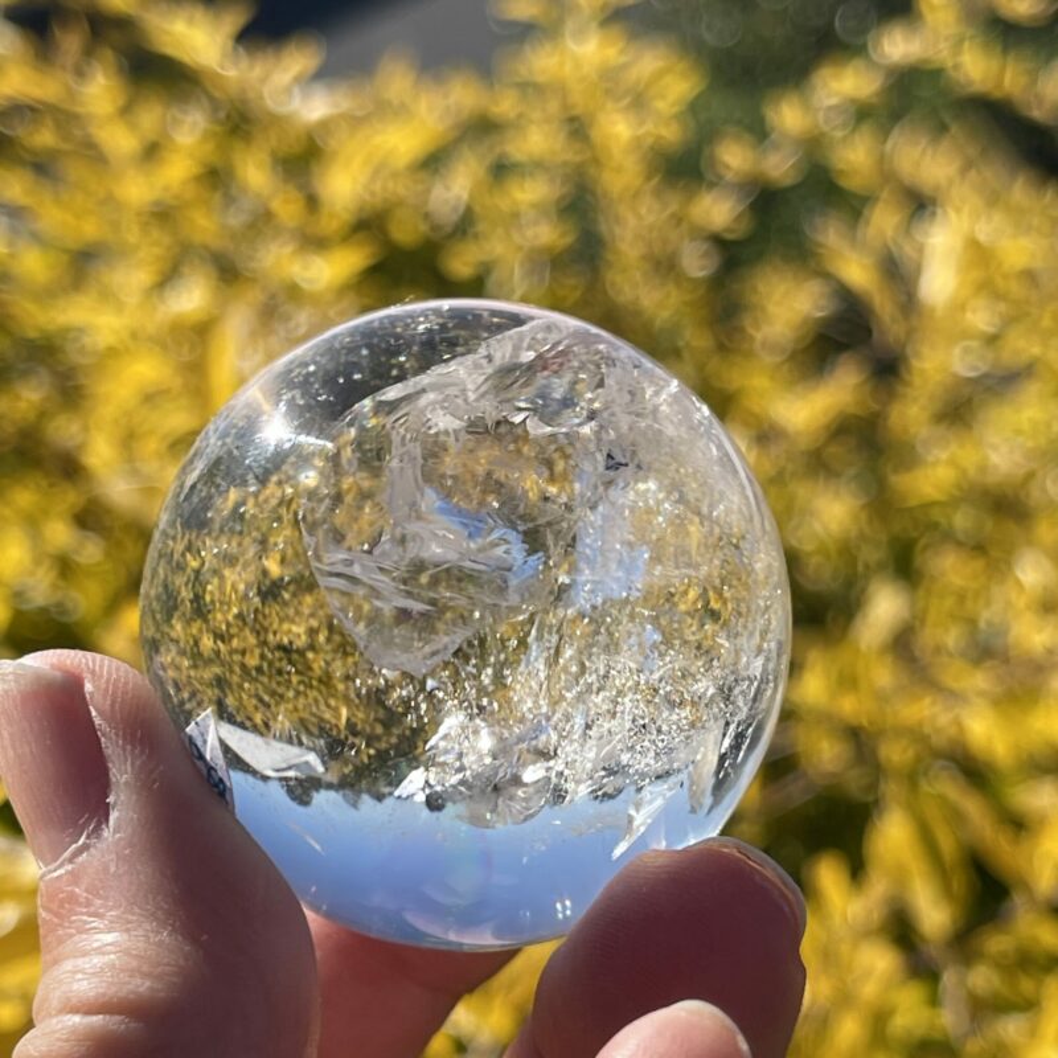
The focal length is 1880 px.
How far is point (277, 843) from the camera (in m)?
0.145
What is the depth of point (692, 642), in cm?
13.9
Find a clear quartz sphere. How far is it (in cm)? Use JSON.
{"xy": [470, 618], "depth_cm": 13.8}
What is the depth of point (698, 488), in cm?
14.4
